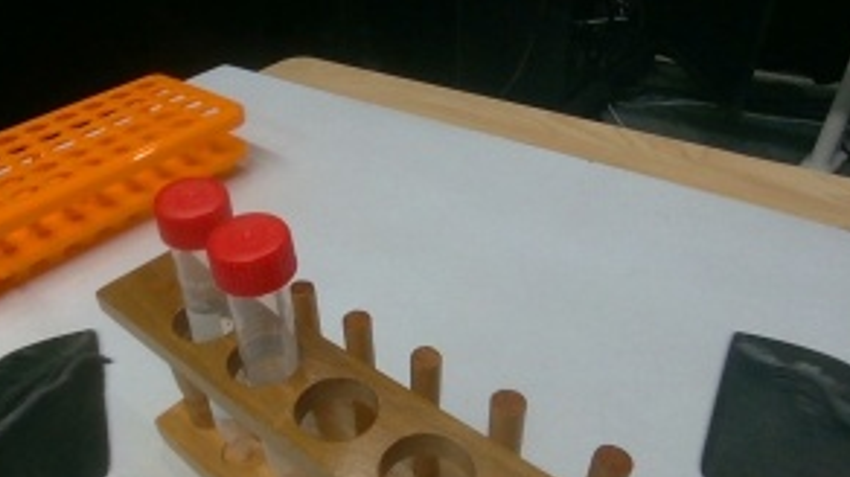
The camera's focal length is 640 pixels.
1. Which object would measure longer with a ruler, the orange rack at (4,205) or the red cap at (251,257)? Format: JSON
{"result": "orange rack"}
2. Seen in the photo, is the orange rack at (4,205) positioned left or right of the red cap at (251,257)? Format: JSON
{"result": "left"}
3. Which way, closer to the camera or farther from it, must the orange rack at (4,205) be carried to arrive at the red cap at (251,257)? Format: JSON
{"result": "closer"}
